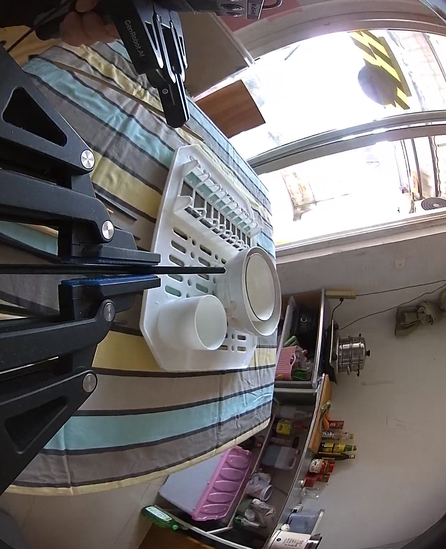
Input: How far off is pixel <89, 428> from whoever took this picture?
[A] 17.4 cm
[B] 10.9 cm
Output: A
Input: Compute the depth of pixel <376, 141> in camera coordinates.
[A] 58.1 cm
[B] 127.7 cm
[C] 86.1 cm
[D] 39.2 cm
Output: C
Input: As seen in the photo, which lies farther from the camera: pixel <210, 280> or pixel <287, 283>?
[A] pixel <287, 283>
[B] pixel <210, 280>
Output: A
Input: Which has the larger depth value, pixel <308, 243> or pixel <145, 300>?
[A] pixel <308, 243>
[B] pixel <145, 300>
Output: A
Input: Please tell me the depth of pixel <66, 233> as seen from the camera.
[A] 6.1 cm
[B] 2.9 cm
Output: A
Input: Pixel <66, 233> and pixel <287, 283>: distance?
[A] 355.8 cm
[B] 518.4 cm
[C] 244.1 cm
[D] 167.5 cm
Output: D
